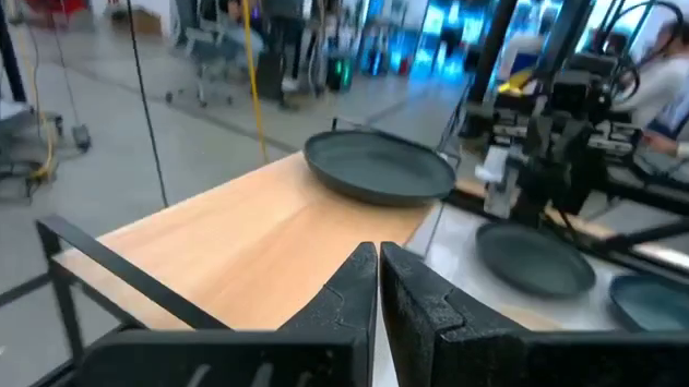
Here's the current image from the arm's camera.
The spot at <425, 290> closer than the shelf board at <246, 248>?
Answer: yes
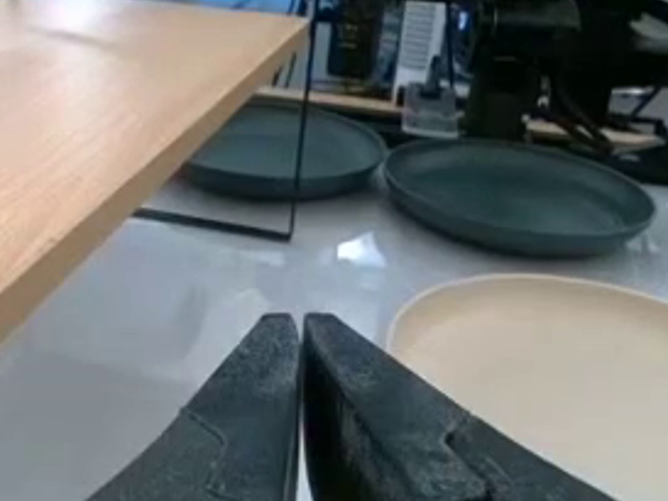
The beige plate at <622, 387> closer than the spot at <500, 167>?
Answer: yes
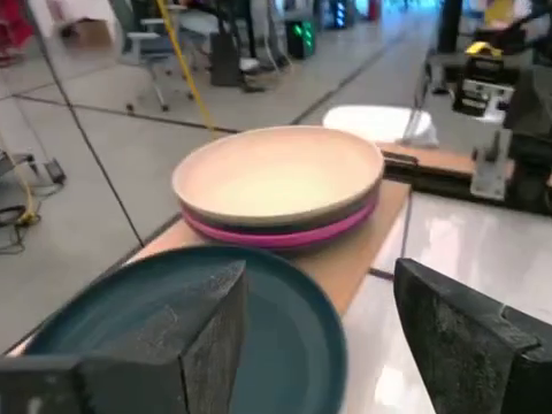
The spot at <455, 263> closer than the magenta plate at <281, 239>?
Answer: no
